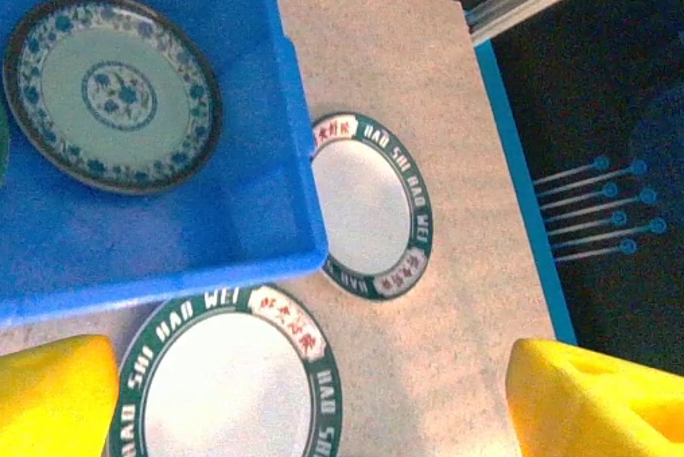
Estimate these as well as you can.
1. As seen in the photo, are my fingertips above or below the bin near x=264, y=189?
The fingertips appear below the bin near x=264, y=189 in the photo.
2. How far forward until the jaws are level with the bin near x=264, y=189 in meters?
Looks like 0.259 metres.
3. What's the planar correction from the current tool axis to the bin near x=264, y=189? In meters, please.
Shift 0.033 metres to the left and 0.107 metres down.
